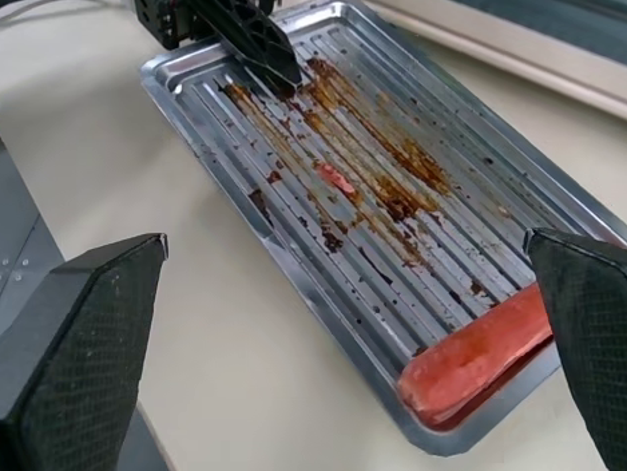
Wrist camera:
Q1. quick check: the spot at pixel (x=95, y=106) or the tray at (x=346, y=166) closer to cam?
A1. the tray at (x=346, y=166)

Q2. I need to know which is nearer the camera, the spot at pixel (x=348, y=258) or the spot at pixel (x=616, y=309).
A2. the spot at pixel (x=616, y=309)

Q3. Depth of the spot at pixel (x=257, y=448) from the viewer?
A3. 19.7 cm

